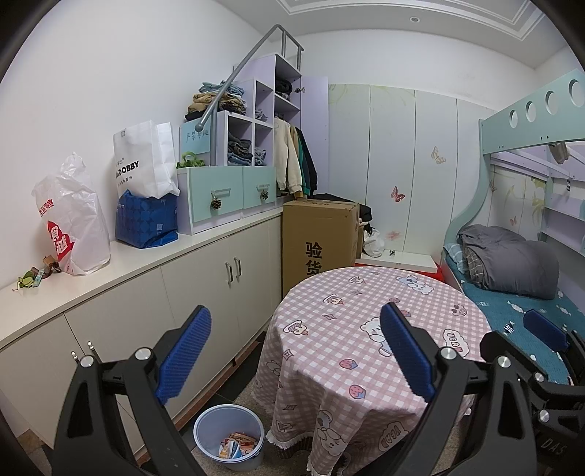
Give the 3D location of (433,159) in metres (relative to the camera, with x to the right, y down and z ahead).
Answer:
(1.164, -0.709, 1.520)

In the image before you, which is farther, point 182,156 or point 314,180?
point 314,180

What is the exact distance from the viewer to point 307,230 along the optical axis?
136.7cm

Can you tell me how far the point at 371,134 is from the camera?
166.3 centimetres

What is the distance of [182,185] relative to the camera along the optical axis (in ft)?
2.787

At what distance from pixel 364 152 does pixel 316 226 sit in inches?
35.57

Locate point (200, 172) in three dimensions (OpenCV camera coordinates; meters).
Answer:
(-0.405, -0.312, 0.879)

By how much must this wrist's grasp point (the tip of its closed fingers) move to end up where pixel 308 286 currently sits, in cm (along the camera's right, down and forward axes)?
(4.0, 8.7, 51.1)

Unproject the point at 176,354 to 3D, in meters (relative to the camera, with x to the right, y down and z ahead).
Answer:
(-0.046, 0.043, 0.072)

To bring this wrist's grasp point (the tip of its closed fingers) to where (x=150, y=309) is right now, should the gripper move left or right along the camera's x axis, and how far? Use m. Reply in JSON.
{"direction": "left", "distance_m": 0.478}

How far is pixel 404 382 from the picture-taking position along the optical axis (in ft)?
0.982

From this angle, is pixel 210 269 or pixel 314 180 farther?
pixel 314 180

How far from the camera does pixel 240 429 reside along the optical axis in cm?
67.5

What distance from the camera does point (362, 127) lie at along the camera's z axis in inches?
65.74

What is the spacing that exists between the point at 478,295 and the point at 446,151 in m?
1.197

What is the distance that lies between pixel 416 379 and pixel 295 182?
1.514 meters

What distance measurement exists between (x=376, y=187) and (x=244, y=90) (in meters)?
1.288

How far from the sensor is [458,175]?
4.798 feet

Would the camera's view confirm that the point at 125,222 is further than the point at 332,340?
Yes

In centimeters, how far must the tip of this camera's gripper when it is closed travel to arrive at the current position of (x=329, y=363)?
29.8

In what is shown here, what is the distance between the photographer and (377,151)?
1691 mm

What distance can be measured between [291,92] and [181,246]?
1638 mm

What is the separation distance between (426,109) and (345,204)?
1.184 metres

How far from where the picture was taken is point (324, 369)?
0.346m

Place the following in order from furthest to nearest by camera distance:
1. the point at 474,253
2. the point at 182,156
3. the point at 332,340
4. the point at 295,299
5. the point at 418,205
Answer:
the point at 418,205
the point at 474,253
the point at 182,156
the point at 295,299
the point at 332,340

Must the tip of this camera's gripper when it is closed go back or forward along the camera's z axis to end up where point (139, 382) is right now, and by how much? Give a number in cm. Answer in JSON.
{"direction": "back", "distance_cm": 8.0}

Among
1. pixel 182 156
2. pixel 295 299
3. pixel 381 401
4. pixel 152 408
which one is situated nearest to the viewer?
pixel 152 408
